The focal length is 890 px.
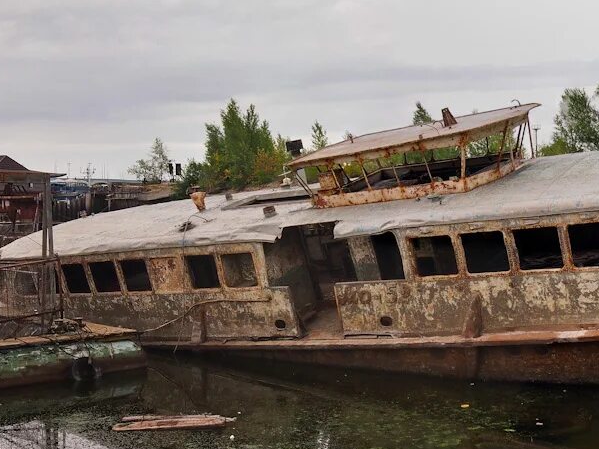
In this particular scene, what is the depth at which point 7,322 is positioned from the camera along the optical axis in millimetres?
15805

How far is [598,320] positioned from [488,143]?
15.5ft

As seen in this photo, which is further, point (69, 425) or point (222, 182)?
point (222, 182)

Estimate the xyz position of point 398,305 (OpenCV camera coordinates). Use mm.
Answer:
(1329, 1090, 12034)

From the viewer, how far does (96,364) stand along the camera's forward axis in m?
14.1

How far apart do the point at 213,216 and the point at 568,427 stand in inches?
306

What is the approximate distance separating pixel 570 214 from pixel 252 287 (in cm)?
525

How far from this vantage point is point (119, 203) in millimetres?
52237

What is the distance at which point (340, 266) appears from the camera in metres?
14.5

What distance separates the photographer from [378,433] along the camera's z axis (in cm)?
1003

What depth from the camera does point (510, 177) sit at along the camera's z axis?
42.9 ft

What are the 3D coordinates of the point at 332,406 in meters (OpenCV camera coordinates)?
(0.43, 2.29, 11.42)

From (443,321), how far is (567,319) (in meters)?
1.76

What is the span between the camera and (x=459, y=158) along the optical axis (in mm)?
13096

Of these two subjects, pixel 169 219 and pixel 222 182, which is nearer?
pixel 169 219

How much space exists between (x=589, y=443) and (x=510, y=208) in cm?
321

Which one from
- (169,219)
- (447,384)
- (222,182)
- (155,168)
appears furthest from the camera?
(155,168)

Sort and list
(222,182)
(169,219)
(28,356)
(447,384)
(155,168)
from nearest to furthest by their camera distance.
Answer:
(447,384) < (28,356) < (169,219) < (222,182) < (155,168)

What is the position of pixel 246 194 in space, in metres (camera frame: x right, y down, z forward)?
(-0.93, -0.56, 17.53)

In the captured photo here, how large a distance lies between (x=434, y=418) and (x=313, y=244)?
475 centimetres

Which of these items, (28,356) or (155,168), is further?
(155,168)

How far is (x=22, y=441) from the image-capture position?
11301mm

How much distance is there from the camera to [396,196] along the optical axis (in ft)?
43.6
